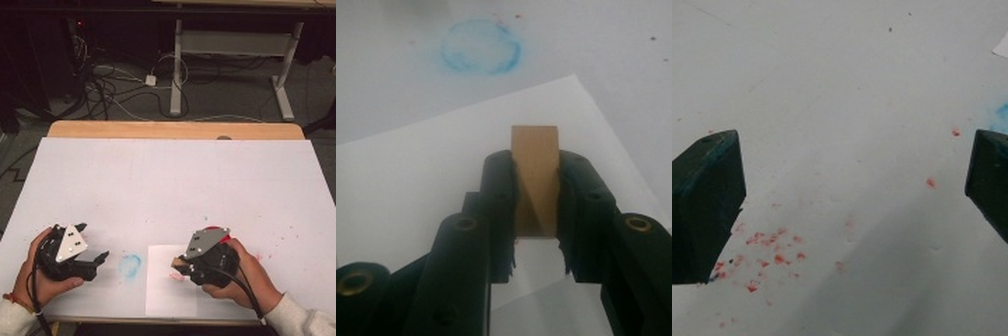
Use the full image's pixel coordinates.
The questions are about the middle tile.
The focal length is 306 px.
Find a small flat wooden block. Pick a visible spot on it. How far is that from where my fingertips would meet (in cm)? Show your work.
Where the fingertips would meet: pixel (533, 185), depth: about 11.2 cm
Small flat wooden block: pixel (535, 174), depth: about 10.0 cm
Ahead = object depth - fingertip depth = 10.0 - 11.2 = -1.2 cm
Right of the fingertips: about 0.0 cm
Down from the fingertips: about -0.4 cm
Total distance = sqrt(ahead^2 + right^2 + down^2) = sqrt((-1.2)^2 + 0.0^2 + (-0.4)^2) = 1.3 cm
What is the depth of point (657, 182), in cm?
15.9
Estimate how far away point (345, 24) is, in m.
0.188
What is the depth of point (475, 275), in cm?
5.8
